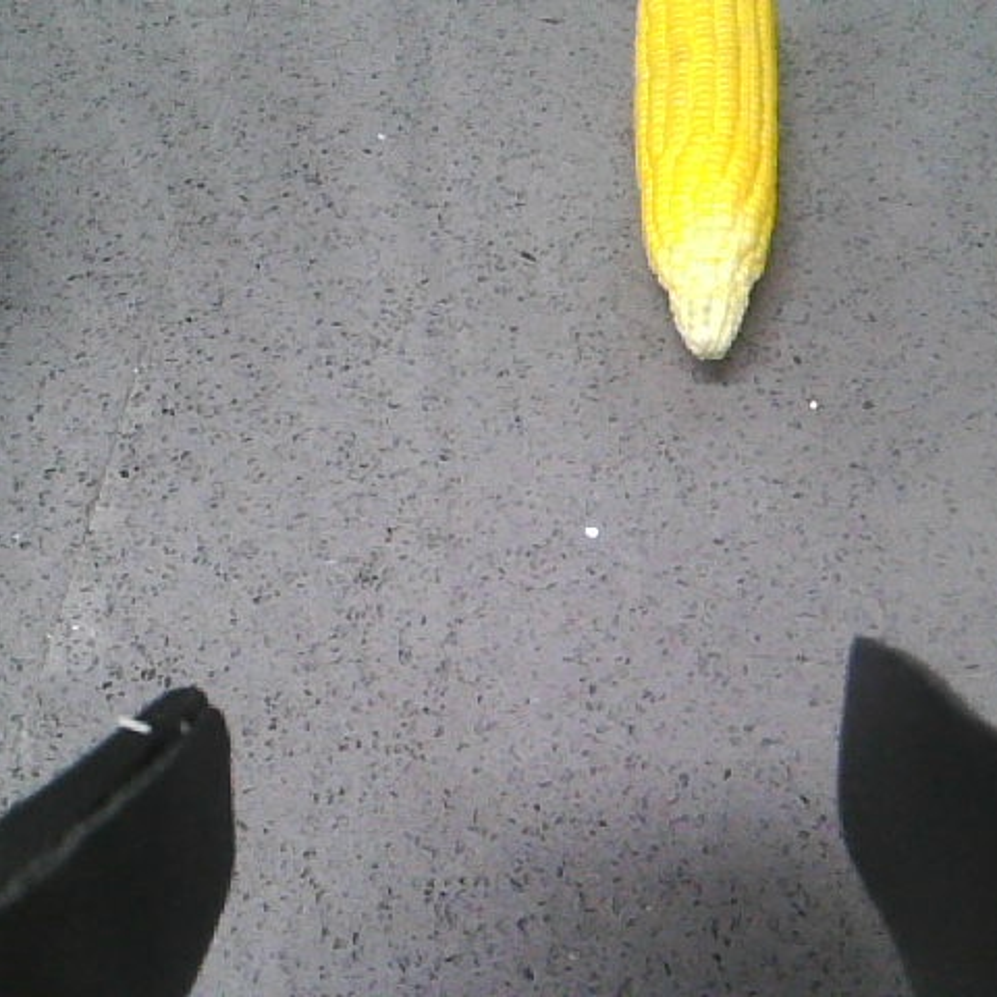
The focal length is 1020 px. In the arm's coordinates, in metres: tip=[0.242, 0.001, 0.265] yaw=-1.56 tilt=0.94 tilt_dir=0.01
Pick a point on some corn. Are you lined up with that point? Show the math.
Corn: pixel (707, 67)
Going straight down, the gripper lands at: (546, 962)
Offset right in the image ≈ 0.059 m
Offset up in the image ≈ 0.264 m
Image right, in the arm's axes = (cos(yaw), sin(yaw)) = (cos(-1.56), sin(-1.56)) = (0.011, -1.000)
Image up, in the arm's axes = (-sin(yaw), cos(yaw)) = (1.000, 0.011)
Move = offset right · image right + offset up · image up = 0.059 · (0.011, -1.000) + 0.264 · (1.000, 0.011) = (0.265, -0.056) m
Goal = tip + move = (0.242, 0.001) + (0.265, -0.056) = (0.507, -0.055) m
Length of the move = √(0.265² + (-0.056)²) = 0.271 m
Lined up (within 0.02 m)? 0.271 ≥ 0.02, so no
